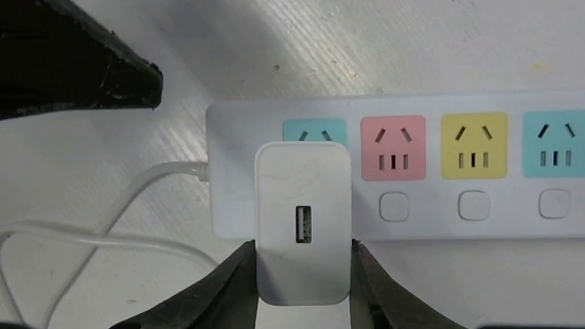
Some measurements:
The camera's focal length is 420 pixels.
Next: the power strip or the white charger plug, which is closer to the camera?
Between the power strip and the white charger plug, the one more in the foreground is the white charger plug.
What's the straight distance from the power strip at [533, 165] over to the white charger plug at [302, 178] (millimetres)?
Straight-line distance, the power strip at [533, 165] to the white charger plug at [302, 178]: 143mm.
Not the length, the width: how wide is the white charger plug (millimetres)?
To grasp the white charger plug, the gripper must open about 31mm.
